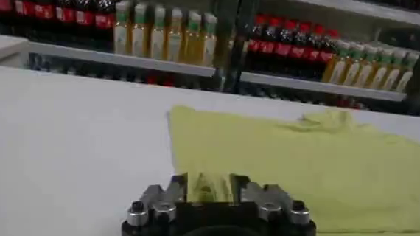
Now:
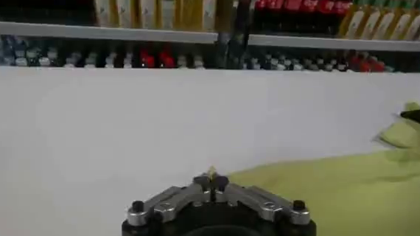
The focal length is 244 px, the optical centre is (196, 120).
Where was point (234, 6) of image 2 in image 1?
[230, 47]
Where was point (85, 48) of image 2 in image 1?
[100, 70]
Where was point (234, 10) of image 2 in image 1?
[230, 50]
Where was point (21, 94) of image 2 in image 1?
[50, 90]
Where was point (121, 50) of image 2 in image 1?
[131, 75]
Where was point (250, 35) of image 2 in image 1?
[243, 72]
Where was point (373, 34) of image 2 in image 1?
[354, 82]
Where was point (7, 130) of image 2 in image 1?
[39, 110]
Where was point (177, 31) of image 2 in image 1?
[180, 63]
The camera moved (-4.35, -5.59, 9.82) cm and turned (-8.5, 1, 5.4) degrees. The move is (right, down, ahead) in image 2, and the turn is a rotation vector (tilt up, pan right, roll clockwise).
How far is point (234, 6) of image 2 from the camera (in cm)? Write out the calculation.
Match in image 1: (230, 47)
Lens distortion: small
Corrected for the turn = (230, 47) rotated by (8.5, -1, -5.4) degrees = (218, 3)
Shift in x = 218 - 234 = -16 px
Pixels from centre = 218 - 196 = 22 px
Depth = (focal length * move right - pixels from centre * move ahead) / shift = (244 * (-4.35) - 22 * 9.82) / (-16) = (-1061.4 - 216.04) / (-16) = -1277.44 / (-16) = 79.8 cm
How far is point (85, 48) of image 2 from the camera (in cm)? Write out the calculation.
Match in image 1: (100, 70)
Lens distortion: small
Corrected for the turn = (100, 70) rotated by (8.5, -1, -5.4) degrees = (85, 40)
Shift in y = 40 - 48 = -8 px, too small to triangulate
Depth: about 105.2 cm
